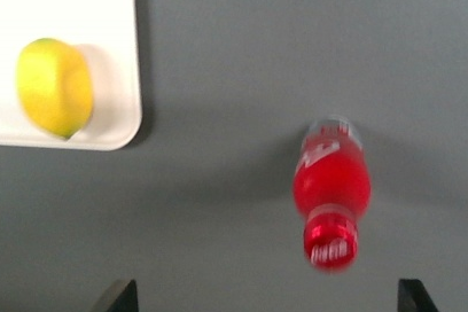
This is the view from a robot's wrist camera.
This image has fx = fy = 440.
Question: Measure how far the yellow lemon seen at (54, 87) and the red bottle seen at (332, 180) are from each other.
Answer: 0.226 metres

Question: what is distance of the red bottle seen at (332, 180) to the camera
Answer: 0.254 metres

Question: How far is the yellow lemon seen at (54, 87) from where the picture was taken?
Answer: 0.333 metres

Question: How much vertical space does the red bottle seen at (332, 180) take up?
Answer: 0.171 metres

